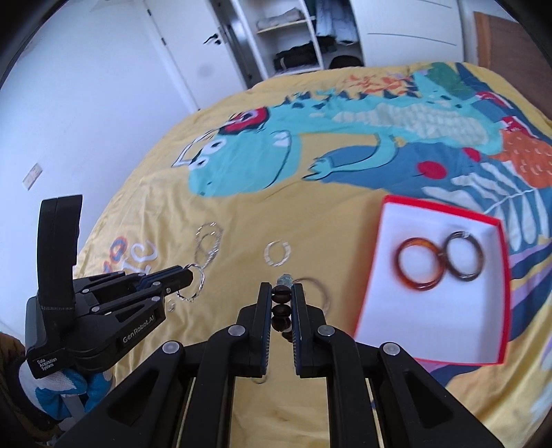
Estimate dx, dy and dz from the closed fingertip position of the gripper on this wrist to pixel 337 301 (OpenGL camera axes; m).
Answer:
(0.070, -0.046, -0.122)

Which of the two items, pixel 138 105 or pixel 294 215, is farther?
pixel 138 105

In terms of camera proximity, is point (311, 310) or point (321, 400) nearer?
point (311, 310)

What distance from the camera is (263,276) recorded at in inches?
12.10

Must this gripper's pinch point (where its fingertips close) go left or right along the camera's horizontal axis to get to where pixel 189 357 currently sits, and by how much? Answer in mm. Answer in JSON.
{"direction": "left", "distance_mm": 34}

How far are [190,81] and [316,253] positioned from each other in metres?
2.283

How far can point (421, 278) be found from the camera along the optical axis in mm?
227

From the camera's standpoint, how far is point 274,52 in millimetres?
1158

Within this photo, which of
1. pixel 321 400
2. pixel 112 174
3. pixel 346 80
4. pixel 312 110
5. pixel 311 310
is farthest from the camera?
pixel 112 174

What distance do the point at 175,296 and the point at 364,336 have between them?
1.013 feet

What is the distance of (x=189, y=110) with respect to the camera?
6.395ft

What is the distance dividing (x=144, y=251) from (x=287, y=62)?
4.869 ft

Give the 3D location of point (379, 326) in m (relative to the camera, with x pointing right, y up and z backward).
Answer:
(0.116, -0.108, -0.216)

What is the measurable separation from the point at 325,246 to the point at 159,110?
2176mm

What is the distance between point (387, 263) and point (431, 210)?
0.340ft

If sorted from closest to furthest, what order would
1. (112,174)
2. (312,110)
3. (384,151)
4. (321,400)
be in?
1. (321,400)
2. (384,151)
3. (312,110)
4. (112,174)

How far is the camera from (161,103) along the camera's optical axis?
5.169 feet

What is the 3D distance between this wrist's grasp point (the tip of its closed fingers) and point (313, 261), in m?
0.172

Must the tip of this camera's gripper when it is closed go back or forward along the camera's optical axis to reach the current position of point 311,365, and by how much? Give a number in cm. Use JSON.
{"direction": "back", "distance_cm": 6.7}

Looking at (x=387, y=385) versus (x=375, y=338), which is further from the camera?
(x=375, y=338)

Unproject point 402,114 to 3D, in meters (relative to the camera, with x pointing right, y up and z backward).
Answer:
(0.319, 0.316, -0.425)

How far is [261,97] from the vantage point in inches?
30.41

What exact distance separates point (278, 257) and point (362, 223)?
0.135 m

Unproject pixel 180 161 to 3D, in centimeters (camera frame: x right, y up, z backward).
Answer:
(-33.3, 24.5, -62.5)

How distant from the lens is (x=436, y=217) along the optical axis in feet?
0.820

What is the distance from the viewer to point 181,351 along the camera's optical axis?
6.2cm

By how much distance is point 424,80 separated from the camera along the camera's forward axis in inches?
20.51
